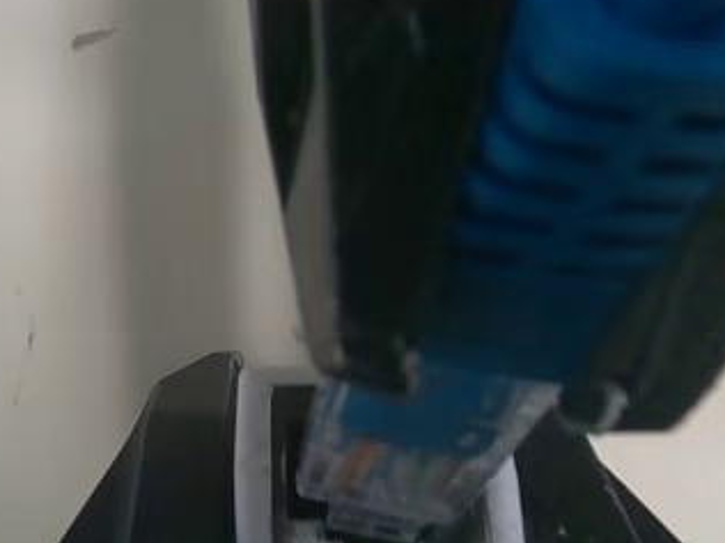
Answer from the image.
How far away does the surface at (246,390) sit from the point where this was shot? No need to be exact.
3 in

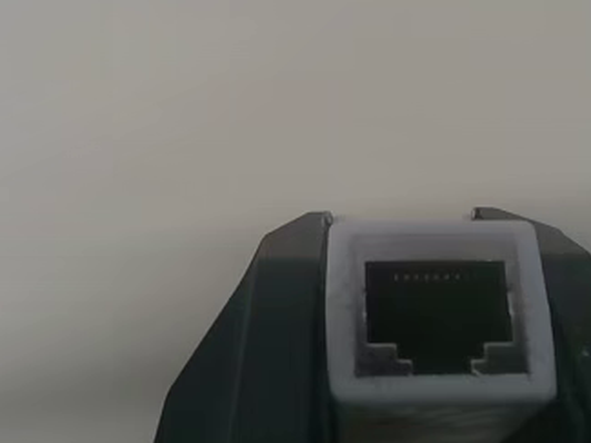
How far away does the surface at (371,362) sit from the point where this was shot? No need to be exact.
3 in

